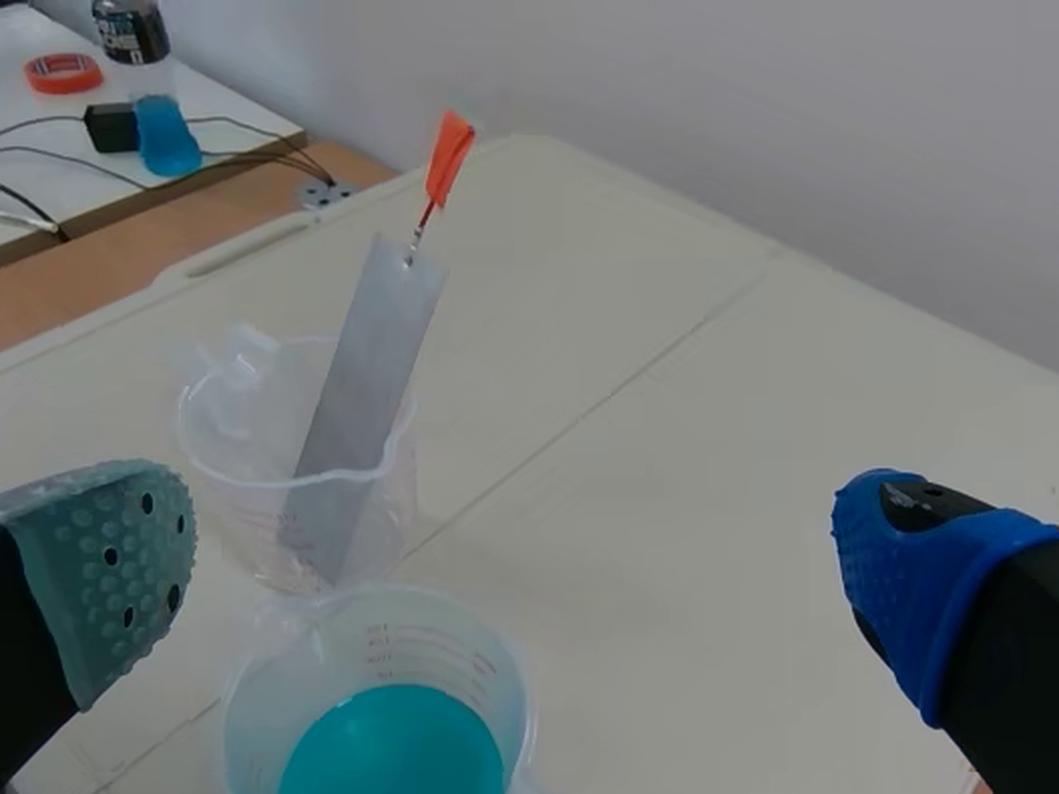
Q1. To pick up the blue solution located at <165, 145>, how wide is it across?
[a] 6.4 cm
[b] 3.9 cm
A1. a

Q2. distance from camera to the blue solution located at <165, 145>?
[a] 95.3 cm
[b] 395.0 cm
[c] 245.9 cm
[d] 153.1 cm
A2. a

